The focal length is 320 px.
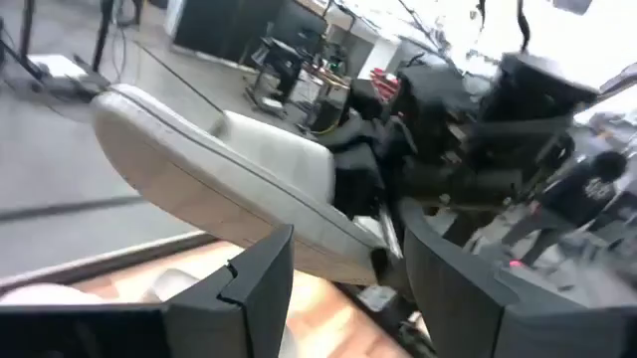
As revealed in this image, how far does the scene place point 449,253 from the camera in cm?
8.2

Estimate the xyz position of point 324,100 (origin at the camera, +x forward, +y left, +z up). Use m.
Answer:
(4.733, -0.053, 1.192)

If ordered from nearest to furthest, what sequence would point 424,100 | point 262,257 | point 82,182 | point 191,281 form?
point 262,257
point 424,100
point 191,281
point 82,182

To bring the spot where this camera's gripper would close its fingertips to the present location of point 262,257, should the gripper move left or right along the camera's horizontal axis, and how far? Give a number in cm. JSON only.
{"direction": "left", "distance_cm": 2.5}

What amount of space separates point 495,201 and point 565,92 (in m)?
0.083

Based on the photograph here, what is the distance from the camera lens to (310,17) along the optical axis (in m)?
4.338

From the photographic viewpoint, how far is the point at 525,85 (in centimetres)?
20.4

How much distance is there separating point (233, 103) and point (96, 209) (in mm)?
2734

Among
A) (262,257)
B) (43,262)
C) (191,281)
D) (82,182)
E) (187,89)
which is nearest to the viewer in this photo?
(262,257)

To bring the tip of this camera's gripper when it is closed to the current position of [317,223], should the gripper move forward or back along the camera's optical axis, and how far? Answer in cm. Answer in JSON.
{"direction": "forward", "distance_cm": 6.5}

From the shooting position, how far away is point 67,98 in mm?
2598

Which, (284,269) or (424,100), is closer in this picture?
(284,269)

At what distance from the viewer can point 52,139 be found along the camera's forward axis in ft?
6.917

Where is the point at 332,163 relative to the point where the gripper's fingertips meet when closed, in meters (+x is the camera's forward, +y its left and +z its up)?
(0.116, 0.002, 0.032)

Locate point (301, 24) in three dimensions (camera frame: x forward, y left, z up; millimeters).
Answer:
(4368, 276, 2147)

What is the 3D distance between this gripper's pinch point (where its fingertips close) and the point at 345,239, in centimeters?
7.4

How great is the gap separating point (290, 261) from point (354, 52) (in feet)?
16.774

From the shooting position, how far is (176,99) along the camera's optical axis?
3.512 metres

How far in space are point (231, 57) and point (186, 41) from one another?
68.0cm

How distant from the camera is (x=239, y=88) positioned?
5.028 meters

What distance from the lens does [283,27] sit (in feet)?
14.411

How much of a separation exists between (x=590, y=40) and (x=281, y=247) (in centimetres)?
391.0

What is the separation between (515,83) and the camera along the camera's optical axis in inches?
8.11

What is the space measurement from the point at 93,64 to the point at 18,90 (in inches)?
28.23

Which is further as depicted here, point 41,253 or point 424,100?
point 41,253

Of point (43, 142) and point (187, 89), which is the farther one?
point (187, 89)

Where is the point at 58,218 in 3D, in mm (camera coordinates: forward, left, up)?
(1629, 1343, -185)
